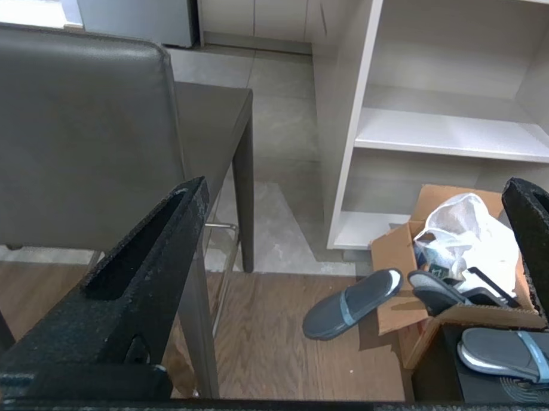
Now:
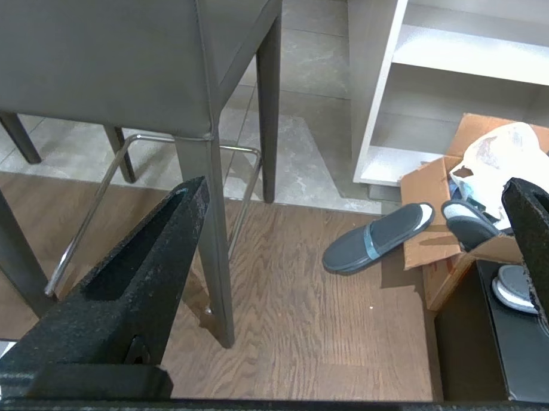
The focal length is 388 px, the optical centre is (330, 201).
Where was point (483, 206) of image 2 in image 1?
[446, 269]
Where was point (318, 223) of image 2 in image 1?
[296, 289]
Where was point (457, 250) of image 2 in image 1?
[425, 315]
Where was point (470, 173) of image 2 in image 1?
[433, 237]
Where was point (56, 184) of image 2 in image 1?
[38, 269]
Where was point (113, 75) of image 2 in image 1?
[112, 216]
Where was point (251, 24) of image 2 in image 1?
[227, 140]
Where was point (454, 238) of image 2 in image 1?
[421, 303]
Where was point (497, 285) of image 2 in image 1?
[462, 349]
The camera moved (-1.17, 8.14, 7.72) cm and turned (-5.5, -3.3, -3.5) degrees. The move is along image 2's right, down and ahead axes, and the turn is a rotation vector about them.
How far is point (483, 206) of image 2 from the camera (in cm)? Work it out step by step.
In image 1: (446, 269)
Lens distortion: small
Corrected for the turn = (446, 269) rotated by (5.5, 3.3, 3.5) degrees = (466, 240)
Disparity in y = 240 − 206 = 34 px
Pixels from centre = 240 − 201 = 39 px
Depth = (focal length × move down − pixels from centre × move ahead) ÷ disparity = (388 × 8.14 − 39 × 7.72) ÷ 34 = (3158.32 − 301.08) ÷ 34 = 2857.24 ÷ 34 = 84.0 cm
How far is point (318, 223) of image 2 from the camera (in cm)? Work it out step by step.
In image 1: (296, 289)
Lens distortion: small
Corrected for the turn = (296, 289) rotated by (5.5, 3.3, 3.5) degrees = (315, 249)
Disparity in y = 249 − 223 = 26 px
Pixels from centre = 249 − 201 = 48 px
Depth = (focal length × move down − pixels from centre × move ahead) ÷ disparity = (388 × 8.14 − 48 × 7.72) ÷ 26 = (3158.32 − 370.56) ÷ 26 = 2787.76 ÷ 26 = 107.2 cm
